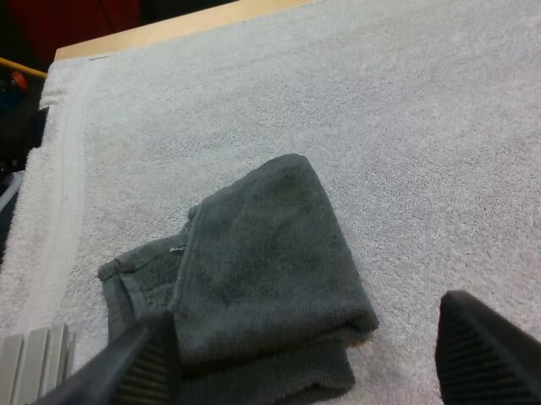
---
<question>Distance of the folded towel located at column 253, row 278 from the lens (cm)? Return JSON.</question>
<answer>{"value_cm": 26.9}</answer>
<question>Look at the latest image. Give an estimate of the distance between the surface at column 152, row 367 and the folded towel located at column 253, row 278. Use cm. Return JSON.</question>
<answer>{"value_cm": 18.0}</answer>
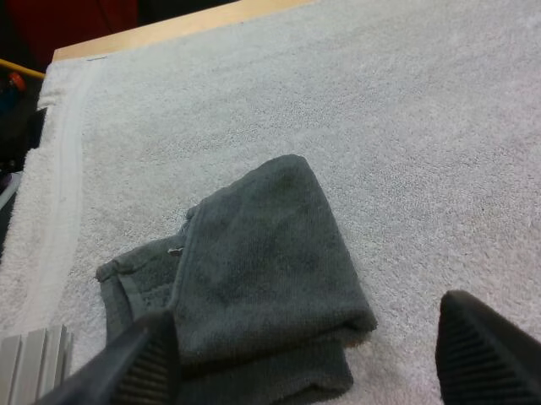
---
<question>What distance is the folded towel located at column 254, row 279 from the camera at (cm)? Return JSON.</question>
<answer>{"value_cm": 26.9}</answer>
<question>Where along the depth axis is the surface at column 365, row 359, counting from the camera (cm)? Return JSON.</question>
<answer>{"value_cm": 26.2}</answer>
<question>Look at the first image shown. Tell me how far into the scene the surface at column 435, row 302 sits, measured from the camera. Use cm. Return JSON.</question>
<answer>{"value_cm": 27.7}</answer>
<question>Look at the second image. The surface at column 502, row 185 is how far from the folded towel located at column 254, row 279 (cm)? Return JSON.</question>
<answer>{"value_cm": 16.5}</answer>
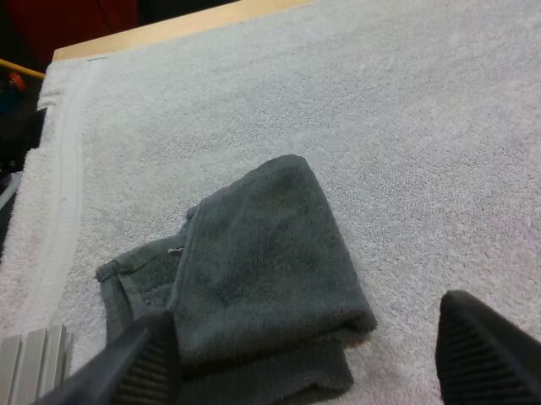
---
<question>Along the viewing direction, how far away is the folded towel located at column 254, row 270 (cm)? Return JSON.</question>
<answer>{"value_cm": 27.2}</answer>
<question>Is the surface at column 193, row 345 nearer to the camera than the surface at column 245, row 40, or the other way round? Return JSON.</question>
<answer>{"value": "surface at column 193, row 345"}</answer>
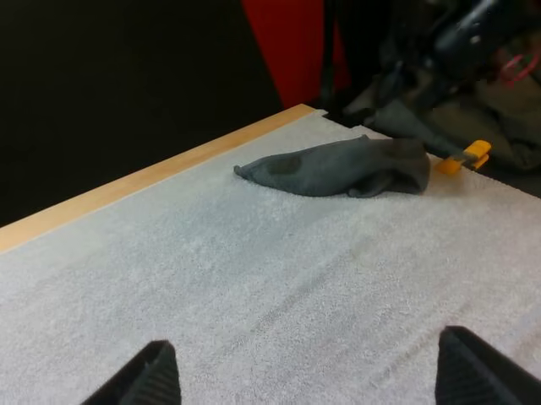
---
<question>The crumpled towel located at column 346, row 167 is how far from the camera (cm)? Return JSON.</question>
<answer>{"value_cm": 56.8}</answer>
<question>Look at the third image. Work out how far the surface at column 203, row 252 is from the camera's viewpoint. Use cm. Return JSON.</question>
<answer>{"value_cm": 28.2}</answer>
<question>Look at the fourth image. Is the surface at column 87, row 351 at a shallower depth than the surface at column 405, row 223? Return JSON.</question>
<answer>{"value": true}</answer>
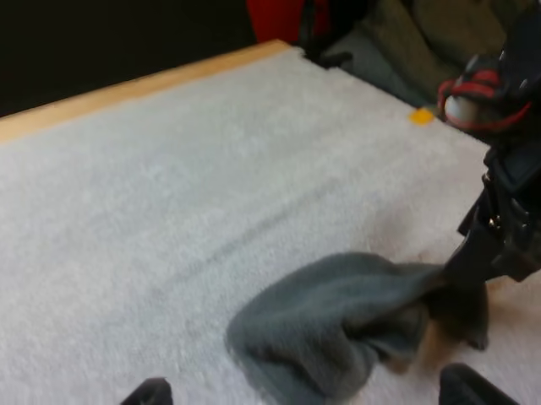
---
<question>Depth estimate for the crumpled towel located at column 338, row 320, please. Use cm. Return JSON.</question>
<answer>{"value_cm": 38.9}</answer>
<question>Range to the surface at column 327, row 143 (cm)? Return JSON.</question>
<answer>{"value_cm": 60.9}</answer>
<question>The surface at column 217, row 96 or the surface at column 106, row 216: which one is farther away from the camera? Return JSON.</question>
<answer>{"value": "surface at column 217, row 96"}</answer>
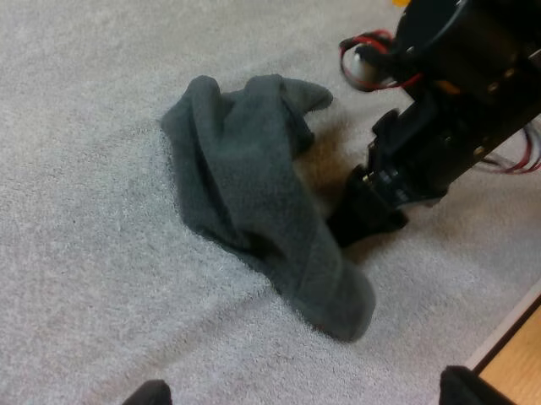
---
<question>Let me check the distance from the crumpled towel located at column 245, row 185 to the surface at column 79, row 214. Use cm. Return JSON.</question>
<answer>{"value_cm": 12.3}</answer>
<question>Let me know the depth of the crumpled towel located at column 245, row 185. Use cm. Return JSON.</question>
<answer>{"value_cm": 33.2}</answer>
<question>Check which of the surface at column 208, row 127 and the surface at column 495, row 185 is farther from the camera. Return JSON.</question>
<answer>{"value": "surface at column 495, row 185"}</answer>
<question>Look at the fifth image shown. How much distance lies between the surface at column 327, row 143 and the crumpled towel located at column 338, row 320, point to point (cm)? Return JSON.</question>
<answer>{"value_cm": 27.4}</answer>
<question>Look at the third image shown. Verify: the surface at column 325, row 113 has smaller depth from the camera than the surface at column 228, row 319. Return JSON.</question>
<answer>{"value": false}</answer>
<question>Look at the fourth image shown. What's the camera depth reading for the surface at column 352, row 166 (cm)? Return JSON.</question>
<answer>{"value_cm": 56.7}</answer>
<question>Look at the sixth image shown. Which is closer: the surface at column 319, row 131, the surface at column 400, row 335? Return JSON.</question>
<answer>{"value": "surface at column 400, row 335"}</answer>
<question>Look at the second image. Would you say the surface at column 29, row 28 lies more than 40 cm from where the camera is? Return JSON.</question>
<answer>{"value": true}</answer>
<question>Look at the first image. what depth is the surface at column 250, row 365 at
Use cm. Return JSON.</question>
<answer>{"value_cm": 25.1}</answer>
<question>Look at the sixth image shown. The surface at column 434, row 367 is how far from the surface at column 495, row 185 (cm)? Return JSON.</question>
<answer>{"value_cm": 19.8}</answer>
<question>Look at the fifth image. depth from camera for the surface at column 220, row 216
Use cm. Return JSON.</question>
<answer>{"value_cm": 50.6}</answer>
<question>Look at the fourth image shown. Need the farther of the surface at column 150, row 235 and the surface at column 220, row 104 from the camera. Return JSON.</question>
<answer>{"value": "surface at column 220, row 104"}</answer>
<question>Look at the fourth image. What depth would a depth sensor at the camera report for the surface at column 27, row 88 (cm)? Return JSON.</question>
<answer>{"value_cm": 57.6}</answer>
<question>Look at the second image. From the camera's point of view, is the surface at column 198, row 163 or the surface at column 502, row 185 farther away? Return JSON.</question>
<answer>{"value": "surface at column 198, row 163"}</answer>
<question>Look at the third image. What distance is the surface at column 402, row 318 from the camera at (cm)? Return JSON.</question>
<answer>{"value_cm": 27.4}</answer>
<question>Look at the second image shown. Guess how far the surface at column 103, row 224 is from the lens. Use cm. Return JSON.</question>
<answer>{"value_cm": 35.5}</answer>
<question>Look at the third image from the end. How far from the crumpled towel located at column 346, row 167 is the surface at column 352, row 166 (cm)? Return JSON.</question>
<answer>{"value_cm": 0.6}</answer>
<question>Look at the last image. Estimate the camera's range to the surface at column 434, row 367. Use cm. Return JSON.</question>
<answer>{"value_cm": 35.2}</answer>
